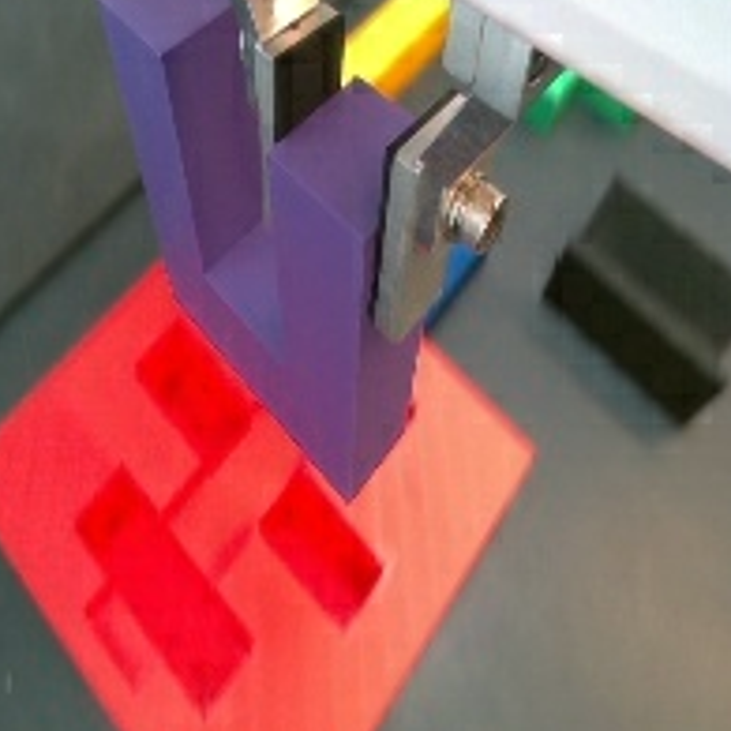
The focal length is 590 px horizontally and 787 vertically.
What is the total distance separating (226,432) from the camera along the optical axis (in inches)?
13.16

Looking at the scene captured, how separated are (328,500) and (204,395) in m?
0.087

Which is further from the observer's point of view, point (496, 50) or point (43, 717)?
point (43, 717)

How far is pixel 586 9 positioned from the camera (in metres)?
0.072

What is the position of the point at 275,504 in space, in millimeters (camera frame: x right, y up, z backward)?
(-50, -58, -322)

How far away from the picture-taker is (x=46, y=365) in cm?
38.5

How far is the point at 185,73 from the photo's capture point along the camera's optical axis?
0.520ft

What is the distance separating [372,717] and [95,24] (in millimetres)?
390

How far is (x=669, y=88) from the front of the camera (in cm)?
7.1

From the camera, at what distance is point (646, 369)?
42.2 cm

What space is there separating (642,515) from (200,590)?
286 millimetres

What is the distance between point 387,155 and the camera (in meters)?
0.118

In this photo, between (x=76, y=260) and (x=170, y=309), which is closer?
(x=170, y=309)

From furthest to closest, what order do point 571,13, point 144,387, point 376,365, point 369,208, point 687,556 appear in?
point 687,556
point 144,387
point 376,365
point 369,208
point 571,13

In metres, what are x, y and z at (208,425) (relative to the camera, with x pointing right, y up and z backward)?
(-0.091, -0.026, -0.333)

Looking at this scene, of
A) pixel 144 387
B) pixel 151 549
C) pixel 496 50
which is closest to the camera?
pixel 496 50

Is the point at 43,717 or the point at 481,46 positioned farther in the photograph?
the point at 43,717

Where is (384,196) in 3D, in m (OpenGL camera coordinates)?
(0.004, 0.027, -0.124)

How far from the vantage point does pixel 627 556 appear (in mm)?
389

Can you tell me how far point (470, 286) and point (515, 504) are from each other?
0.129m

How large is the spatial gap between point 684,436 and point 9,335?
1.555ft

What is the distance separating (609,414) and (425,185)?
0.354 meters

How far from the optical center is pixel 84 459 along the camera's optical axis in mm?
311
